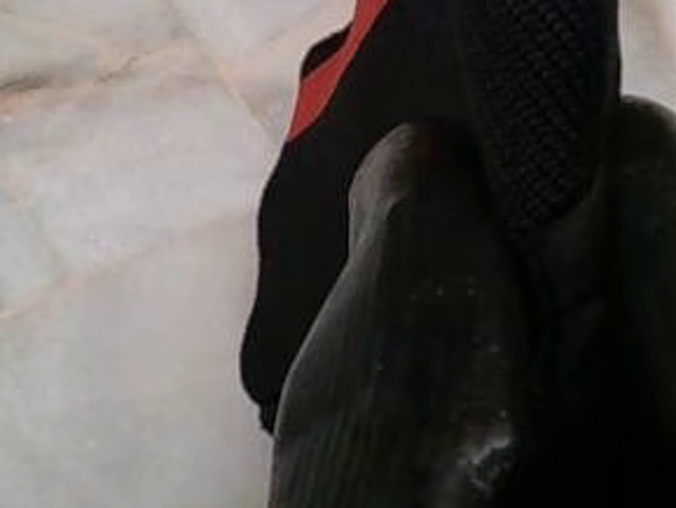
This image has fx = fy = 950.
measured depth of the point at (132, 307) - 82.7 centimeters.
measured depth of the point at (483, 71) - 6.6 centimeters.
measured depth of the point at (244, 71) - 91.3 centimeters.
measured depth of the point at (232, 153) - 87.7 centimeters.
measured depth of the point at (209, 424) - 77.8 centimeters.
